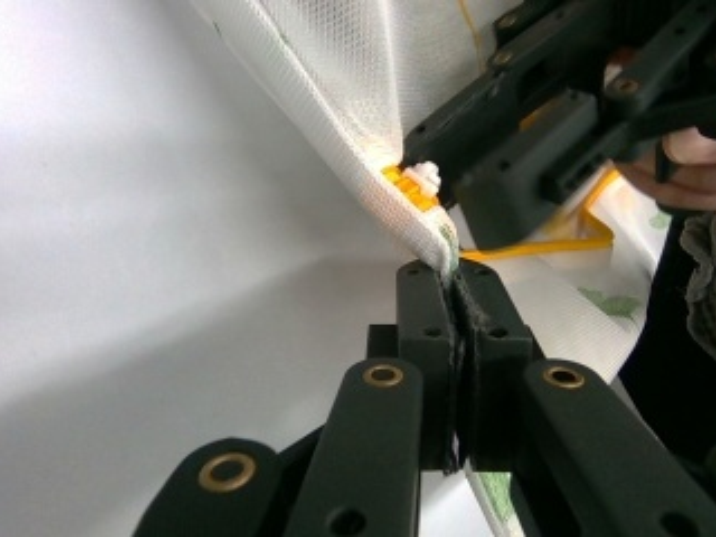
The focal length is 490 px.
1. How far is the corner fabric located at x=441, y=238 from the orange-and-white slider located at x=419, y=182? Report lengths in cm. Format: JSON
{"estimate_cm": 1.6}
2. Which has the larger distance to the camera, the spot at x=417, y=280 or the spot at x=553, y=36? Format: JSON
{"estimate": "spot at x=553, y=36"}
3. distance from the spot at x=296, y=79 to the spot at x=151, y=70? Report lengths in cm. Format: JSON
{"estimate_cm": 7.1}
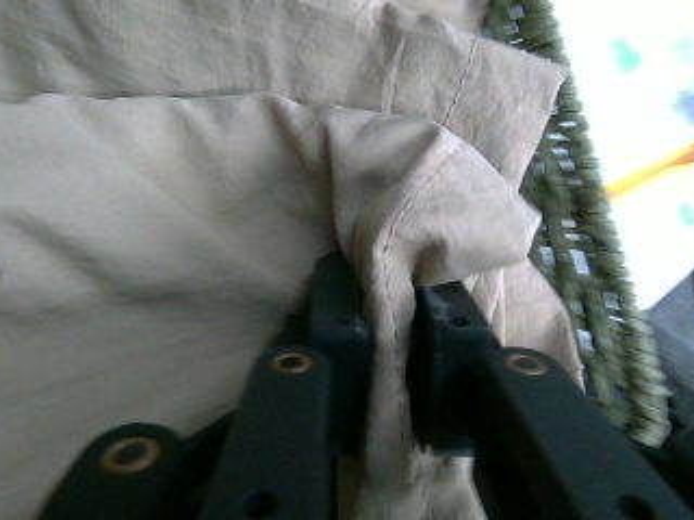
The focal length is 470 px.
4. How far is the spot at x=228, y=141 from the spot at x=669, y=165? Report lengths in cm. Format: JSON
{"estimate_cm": 40.2}
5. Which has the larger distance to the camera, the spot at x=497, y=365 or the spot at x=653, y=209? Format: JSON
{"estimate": "spot at x=653, y=209"}
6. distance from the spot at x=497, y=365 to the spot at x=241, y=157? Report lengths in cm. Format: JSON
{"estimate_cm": 8.8}
